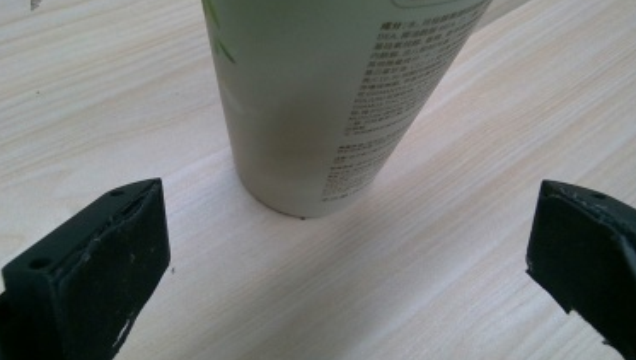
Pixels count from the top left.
* **the bottle seen at column 326, row 79 compared to pixel column 237, row 232, nearer:** bottle seen at column 326, row 79
* **camera range gap pixel column 135, row 135 over pixel column 370, row 121 (inches):** 3.2
* **depth to pixel column 92, row 135 (inches):** 7.7
* **lens-to-pixel column 104, row 357 distance (inches):** 2.6
* **d(pixel column 599, row 94, pixel column 135, row 135) (inches):** 11.4
